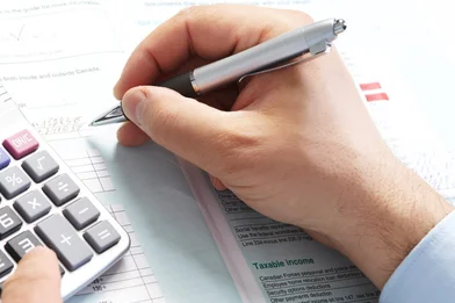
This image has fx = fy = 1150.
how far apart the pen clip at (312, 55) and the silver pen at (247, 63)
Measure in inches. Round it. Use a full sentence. The direct distance between the pen clip at (312, 55) and the silver pen at (247, 63) works out to 1 inch.
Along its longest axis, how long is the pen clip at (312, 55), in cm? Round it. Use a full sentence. Measured end to end, the pen clip at (312, 55) is approximately 4 centimeters.
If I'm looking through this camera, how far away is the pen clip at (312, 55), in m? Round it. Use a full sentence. The estimated depth of the pen clip at (312, 55) from the camera is 0.50 meters.
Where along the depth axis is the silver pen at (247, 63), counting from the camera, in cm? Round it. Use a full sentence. The distance from the camera to the silver pen at (247, 63) is 50 centimeters.
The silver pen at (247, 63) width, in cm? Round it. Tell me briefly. The silver pen at (247, 63) is approximately 1 centimeter in width.
